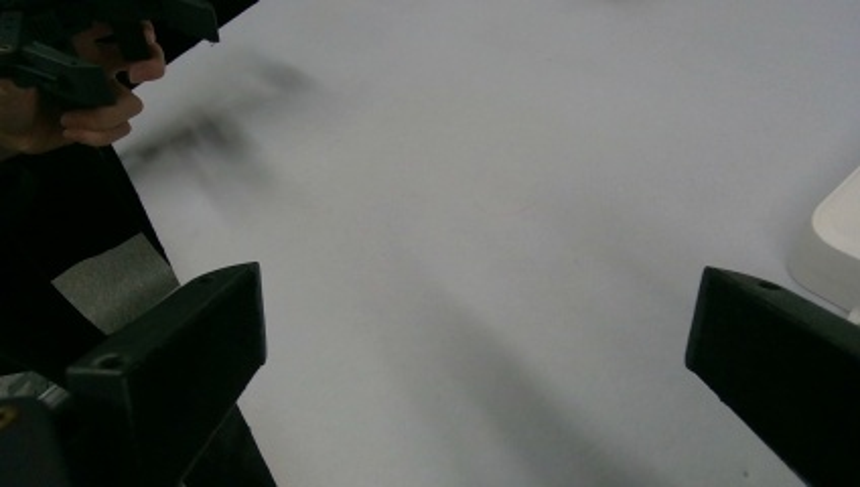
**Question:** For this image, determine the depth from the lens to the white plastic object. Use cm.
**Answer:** 13.6cm.

